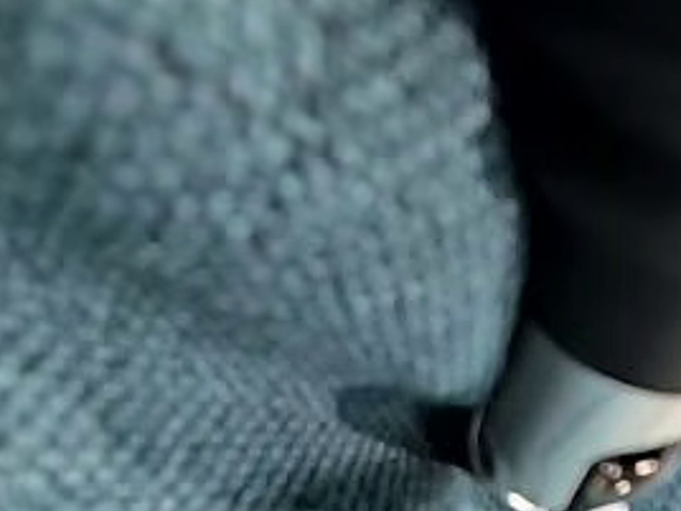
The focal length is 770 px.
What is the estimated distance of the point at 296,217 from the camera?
0.07 metres

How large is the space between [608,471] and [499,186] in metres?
0.04

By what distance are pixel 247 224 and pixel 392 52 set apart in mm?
19

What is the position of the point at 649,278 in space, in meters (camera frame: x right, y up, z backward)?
(0.028, -0.002, -0.067)

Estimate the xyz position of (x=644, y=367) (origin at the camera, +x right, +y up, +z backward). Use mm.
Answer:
(29, -11, -72)

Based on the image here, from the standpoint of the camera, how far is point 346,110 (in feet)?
0.21

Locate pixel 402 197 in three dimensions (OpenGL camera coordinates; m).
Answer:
(0.006, 0.005, -0.069)

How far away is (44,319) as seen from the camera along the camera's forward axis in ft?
0.21

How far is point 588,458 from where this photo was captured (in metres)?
0.08

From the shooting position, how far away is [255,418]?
73 mm

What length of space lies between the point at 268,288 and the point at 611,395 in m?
0.04

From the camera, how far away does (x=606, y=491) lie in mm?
84

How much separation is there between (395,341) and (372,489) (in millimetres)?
17

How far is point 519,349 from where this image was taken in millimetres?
78

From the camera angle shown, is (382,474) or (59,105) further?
(382,474)

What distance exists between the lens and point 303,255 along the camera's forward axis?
0.07 metres

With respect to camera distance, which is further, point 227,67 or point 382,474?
point 382,474

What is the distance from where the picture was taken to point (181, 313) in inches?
2.71
